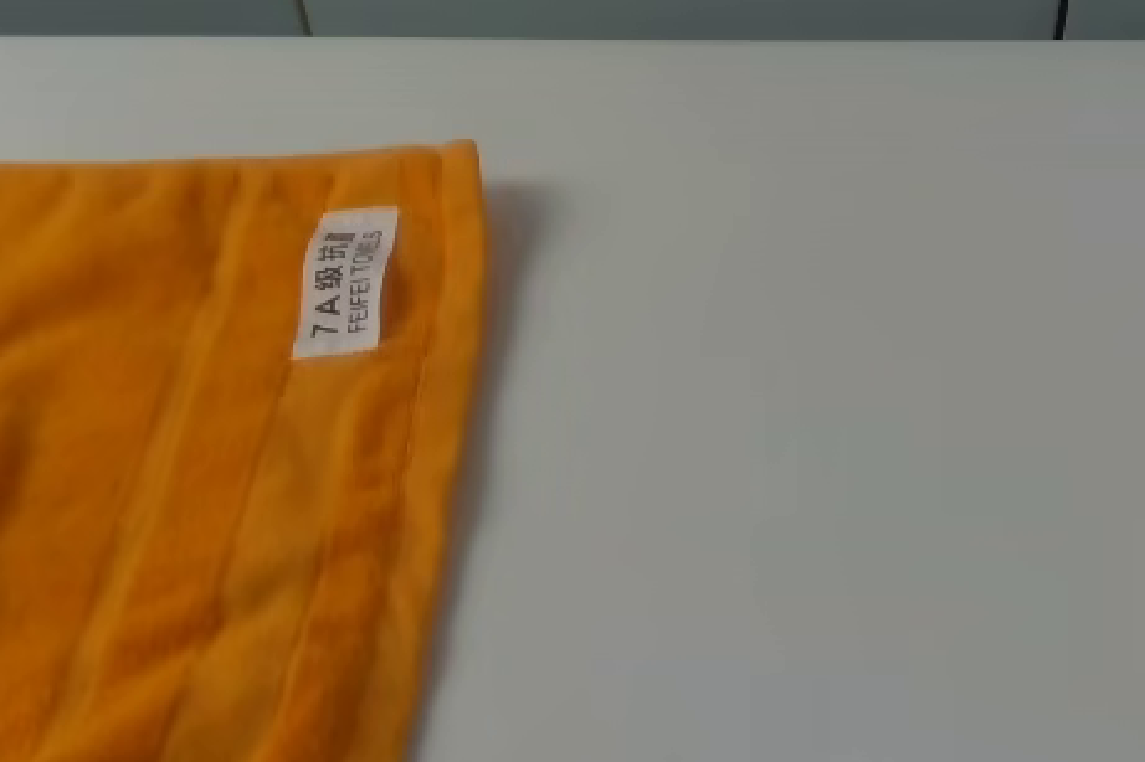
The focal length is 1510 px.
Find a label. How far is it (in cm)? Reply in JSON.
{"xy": [343, 281], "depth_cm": 51.1}
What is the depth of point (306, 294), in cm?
50.8
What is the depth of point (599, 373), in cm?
49.4
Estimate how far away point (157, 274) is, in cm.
51.5
